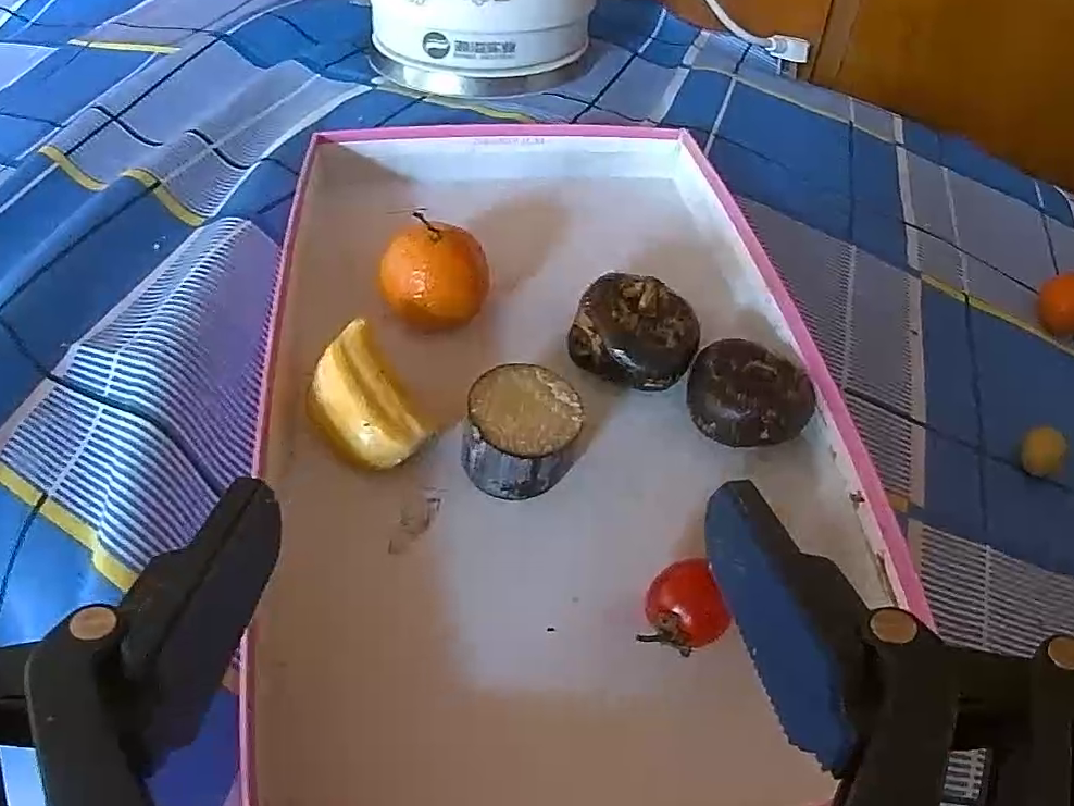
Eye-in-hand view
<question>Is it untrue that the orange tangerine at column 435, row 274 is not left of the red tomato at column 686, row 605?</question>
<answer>yes</answer>
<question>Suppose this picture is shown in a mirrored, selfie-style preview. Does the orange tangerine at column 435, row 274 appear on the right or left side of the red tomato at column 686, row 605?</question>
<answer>right</answer>
